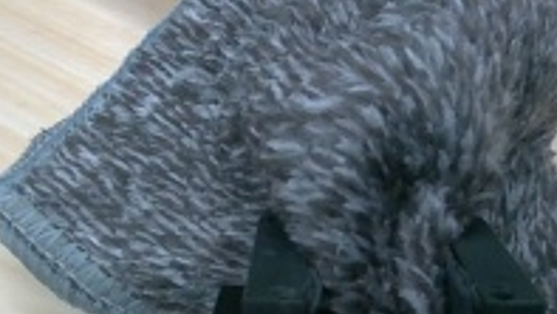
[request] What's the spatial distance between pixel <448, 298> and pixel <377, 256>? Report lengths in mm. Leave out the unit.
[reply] 11
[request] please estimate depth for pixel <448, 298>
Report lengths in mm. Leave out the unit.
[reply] 83
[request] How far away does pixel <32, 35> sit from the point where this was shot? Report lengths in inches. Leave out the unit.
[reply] 9.4
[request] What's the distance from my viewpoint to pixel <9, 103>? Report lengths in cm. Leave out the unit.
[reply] 22.0
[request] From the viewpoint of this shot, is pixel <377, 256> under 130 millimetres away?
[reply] Yes
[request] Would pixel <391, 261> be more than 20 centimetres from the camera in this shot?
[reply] No
